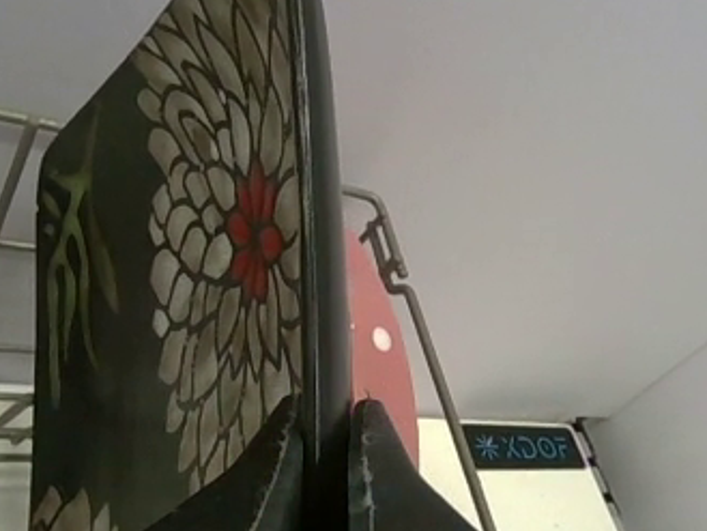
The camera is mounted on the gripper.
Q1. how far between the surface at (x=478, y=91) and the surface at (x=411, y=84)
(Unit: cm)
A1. Straight line: 3.0 centimetres.

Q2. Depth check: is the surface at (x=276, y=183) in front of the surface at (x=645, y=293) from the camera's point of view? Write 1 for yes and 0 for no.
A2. 1

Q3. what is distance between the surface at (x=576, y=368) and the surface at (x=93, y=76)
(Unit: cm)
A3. 39.0 centimetres

